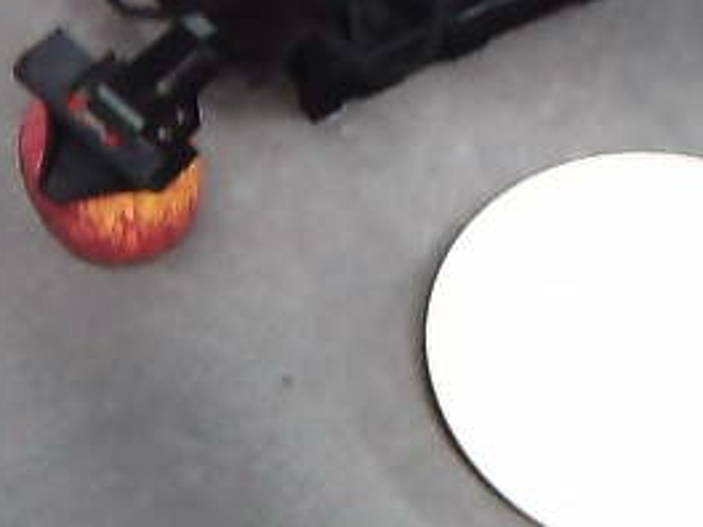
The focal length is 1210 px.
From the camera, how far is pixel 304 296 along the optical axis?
1.768 ft

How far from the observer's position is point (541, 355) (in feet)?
1.662

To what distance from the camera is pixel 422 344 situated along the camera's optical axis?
0.522 metres

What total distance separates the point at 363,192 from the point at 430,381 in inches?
4.21

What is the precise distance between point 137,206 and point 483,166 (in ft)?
0.541

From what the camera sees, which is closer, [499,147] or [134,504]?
[134,504]

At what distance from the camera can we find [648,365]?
1.646 ft

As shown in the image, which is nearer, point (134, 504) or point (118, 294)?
point (134, 504)

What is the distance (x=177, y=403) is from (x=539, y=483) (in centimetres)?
15.3

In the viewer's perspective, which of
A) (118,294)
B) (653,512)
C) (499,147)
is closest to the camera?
(653,512)

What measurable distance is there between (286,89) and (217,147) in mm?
49

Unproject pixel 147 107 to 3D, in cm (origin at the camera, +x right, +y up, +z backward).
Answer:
(-7.6, 5.8, -47.9)

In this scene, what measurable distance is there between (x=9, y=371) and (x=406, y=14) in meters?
0.248

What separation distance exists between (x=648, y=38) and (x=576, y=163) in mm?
116

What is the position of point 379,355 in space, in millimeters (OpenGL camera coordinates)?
(12, -39, -519)

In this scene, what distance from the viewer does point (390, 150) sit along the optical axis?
58.7 centimetres

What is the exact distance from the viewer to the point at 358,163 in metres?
0.583

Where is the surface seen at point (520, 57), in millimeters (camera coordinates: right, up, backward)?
(86, 105, -620)

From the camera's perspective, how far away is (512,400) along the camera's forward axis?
49.1 cm

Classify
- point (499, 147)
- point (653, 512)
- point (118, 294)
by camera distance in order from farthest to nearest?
point (499, 147), point (118, 294), point (653, 512)

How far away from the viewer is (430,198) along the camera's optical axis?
0.569 meters

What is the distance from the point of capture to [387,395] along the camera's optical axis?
1.665 feet

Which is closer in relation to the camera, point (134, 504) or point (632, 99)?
point (134, 504)
